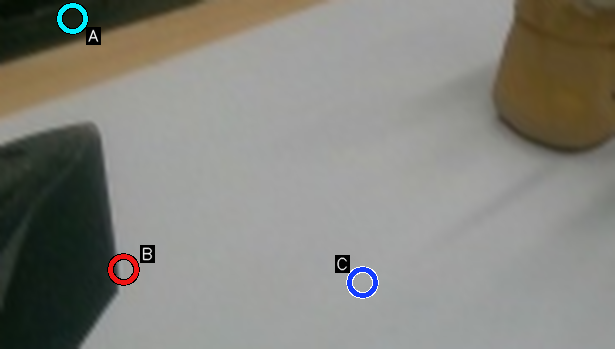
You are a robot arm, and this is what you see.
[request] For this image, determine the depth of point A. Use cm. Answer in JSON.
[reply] {"result_cm": 205.0}
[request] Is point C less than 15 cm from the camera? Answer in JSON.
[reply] {"result": false}
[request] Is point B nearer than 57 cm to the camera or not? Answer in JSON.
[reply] {"result": true}
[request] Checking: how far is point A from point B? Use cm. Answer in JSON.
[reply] {"result_cm": 188.9}
